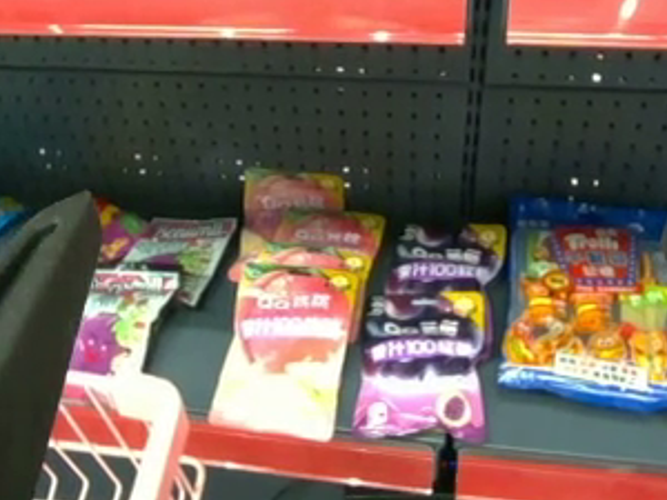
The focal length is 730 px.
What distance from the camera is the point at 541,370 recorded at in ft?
1.977

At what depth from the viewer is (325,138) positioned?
29.61 inches

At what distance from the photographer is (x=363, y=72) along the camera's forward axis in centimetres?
69.0

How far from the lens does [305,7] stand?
0.332 meters

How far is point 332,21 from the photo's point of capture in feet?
1.090

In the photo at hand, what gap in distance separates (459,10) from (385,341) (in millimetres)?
387

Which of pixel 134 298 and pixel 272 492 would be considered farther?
pixel 272 492

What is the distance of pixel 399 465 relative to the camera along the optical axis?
59.7 centimetres

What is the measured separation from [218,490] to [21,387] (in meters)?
0.948

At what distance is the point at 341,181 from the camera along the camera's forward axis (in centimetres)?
79.0

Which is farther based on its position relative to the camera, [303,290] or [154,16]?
[303,290]

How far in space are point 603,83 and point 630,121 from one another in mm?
51

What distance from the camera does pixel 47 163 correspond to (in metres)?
0.837

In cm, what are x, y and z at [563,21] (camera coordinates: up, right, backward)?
(9.9, 9.9, -31.5)

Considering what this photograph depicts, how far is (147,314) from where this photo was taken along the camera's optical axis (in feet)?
2.235

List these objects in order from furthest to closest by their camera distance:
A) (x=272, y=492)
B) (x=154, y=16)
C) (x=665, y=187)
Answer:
(x=272, y=492) → (x=665, y=187) → (x=154, y=16)

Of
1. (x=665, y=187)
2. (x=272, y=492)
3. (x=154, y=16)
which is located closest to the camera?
(x=154, y=16)

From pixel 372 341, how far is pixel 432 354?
0.187ft

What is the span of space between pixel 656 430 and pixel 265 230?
1.389 feet

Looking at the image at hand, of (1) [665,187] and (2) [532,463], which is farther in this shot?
(1) [665,187]

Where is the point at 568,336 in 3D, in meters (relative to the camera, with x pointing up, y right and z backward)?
(-0.075, 0.201, -0.623)

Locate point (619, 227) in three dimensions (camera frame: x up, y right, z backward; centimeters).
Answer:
(2.1, 27.9, -71.0)

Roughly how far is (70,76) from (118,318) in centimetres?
26.5
